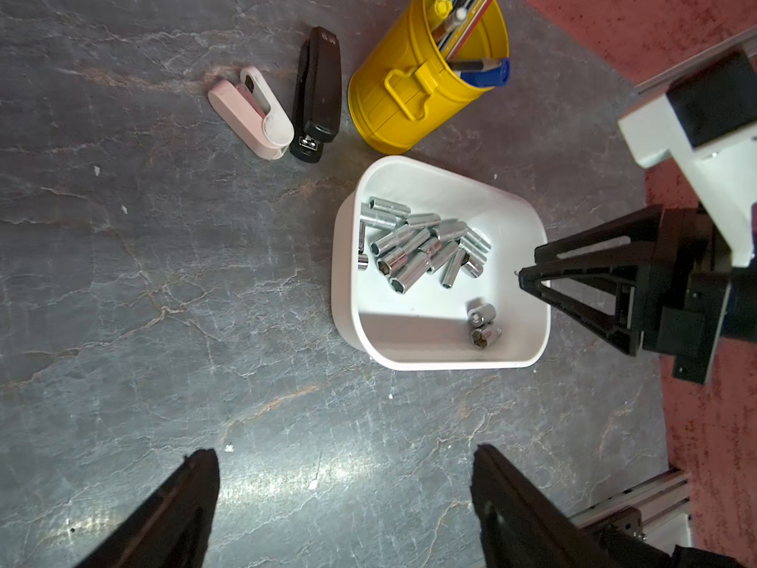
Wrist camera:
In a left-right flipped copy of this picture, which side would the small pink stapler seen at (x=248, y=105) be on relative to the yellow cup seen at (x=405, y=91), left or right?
Right.
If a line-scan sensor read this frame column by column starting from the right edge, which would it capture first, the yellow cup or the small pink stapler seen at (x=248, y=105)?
The yellow cup.
